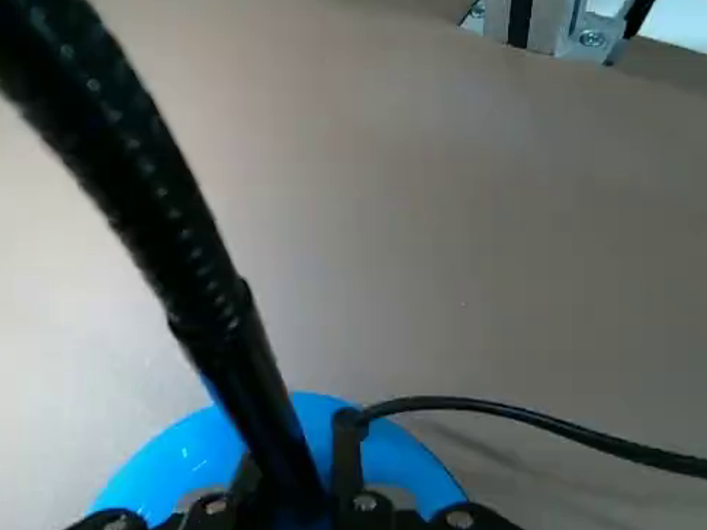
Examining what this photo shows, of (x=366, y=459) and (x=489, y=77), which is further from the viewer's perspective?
(x=489, y=77)

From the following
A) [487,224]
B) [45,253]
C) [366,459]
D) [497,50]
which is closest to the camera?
[366,459]

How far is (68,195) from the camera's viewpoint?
28.4 cm

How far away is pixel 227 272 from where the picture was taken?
65 mm

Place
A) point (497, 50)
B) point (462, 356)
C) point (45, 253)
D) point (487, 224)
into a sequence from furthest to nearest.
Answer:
point (497, 50) → point (45, 253) → point (487, 224) → point (462, 356)

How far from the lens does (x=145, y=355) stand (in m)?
0.23

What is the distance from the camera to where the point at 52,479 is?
206 millimetres

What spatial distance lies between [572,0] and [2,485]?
0.32 metres

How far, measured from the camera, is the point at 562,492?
7.16 inches

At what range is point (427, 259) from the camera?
0.769ft

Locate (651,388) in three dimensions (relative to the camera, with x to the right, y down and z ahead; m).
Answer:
(0.102, 0.043, 0.195)

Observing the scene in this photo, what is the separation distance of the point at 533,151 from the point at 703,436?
0.13 m

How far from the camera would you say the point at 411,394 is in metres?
0.20

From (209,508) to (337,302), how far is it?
12.8cm

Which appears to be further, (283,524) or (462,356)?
(462,356)

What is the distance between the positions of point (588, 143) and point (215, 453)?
0.20m

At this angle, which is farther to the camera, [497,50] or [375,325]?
[497,50]

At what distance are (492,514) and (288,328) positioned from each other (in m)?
0.14

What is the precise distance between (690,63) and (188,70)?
0.871ft

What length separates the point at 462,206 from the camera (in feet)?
0.81

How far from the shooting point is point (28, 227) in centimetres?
27.6

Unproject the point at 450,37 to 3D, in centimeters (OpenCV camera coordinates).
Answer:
(5.3, -12.4, 30.5)

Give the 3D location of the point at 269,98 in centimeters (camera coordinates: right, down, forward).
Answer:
(-4.6, -9.0, 30.1)
